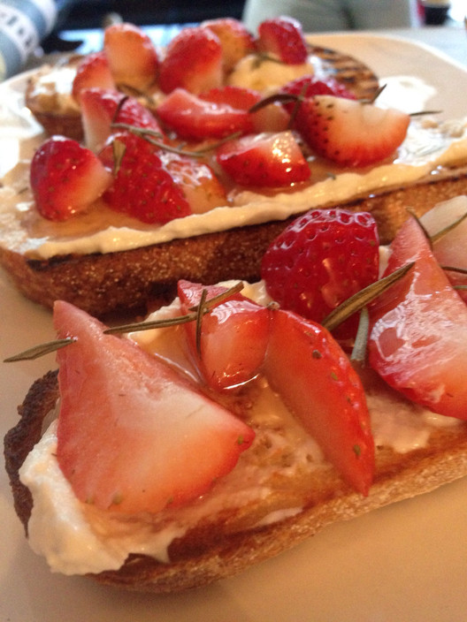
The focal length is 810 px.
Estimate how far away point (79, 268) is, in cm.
16.1
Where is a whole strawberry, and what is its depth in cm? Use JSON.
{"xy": [322, 261], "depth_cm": 13.2}
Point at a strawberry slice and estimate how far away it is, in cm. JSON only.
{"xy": [135, 423], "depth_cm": 11.2}
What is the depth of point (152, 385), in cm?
11.8
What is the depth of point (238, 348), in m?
0.123
